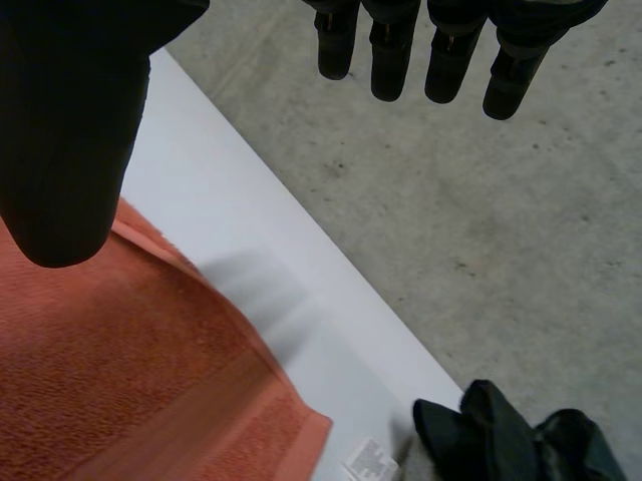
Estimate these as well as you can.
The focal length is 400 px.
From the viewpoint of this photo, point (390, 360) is 40.1 centimetres away.
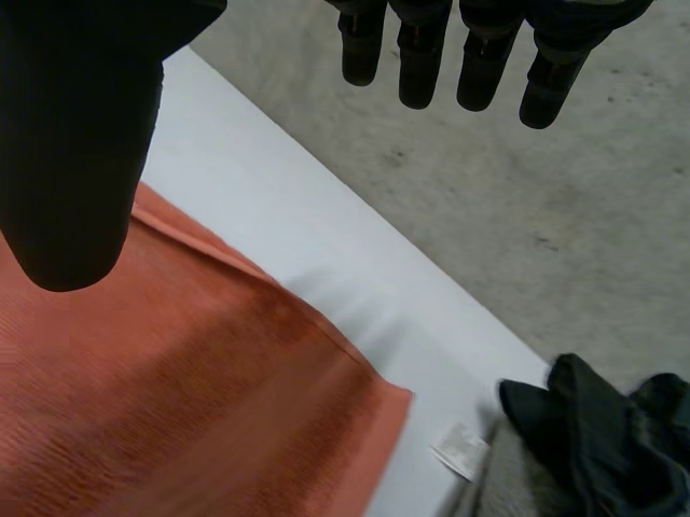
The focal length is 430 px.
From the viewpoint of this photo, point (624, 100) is 43.3 centimetres away.
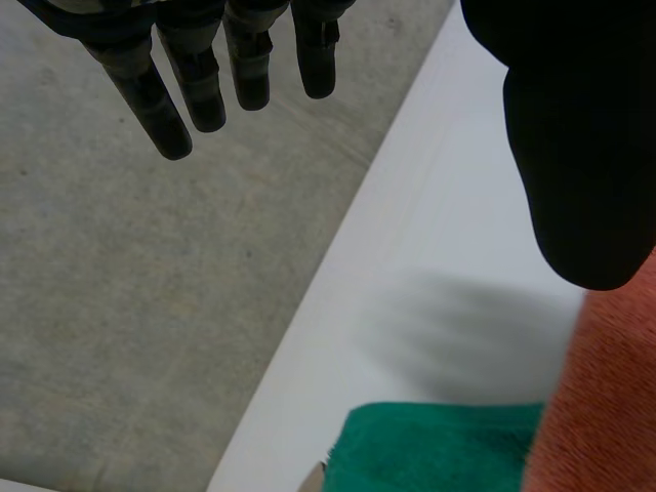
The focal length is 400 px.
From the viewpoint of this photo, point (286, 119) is 56.8 centimetres away.
